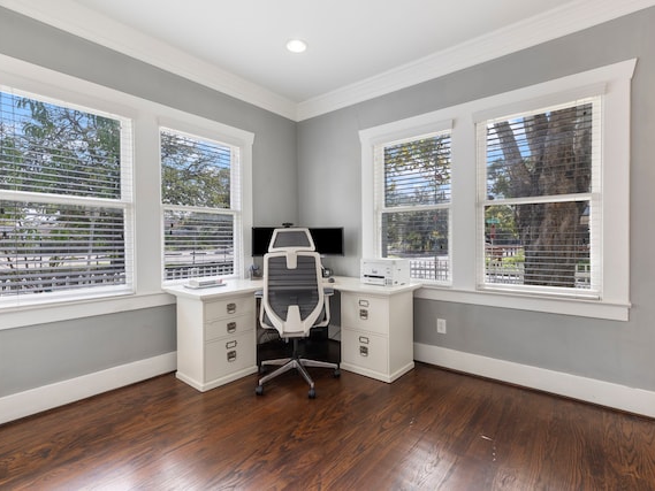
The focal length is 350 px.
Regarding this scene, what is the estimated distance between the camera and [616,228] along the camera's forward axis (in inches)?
89.7

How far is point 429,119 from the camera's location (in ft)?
10.1

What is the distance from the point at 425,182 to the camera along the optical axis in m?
3.20

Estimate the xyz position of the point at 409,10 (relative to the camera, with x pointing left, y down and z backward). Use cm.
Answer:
(-57, -164, -244)

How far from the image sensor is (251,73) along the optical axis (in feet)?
10.9

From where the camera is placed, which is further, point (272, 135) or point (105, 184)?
point (272, 135)

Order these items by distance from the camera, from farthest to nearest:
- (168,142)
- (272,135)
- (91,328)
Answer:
(272,135)
(168,142)
(91,328)

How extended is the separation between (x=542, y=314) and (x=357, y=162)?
2152mm

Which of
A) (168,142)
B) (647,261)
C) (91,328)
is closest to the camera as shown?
(647,261)

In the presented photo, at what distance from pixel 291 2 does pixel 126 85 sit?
1427 millimetres

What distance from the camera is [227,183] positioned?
3519 millimetres

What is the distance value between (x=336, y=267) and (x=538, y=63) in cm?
251

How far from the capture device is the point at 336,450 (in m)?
1.94

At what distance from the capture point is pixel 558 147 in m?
2.51

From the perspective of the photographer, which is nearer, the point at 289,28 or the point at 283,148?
the point at 289,28

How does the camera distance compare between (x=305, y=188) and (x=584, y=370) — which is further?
(x=305, y=188)

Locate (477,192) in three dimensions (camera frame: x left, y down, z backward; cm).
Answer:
(-124, -44, -285)

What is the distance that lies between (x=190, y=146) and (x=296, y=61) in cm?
122

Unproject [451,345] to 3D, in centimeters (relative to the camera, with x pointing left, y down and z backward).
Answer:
(-108, 87, -301)

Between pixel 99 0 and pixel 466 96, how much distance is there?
2.76 meters

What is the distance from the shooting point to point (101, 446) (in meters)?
2.01

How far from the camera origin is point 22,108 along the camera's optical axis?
2.33 m

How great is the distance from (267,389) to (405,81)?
2920 millimetres
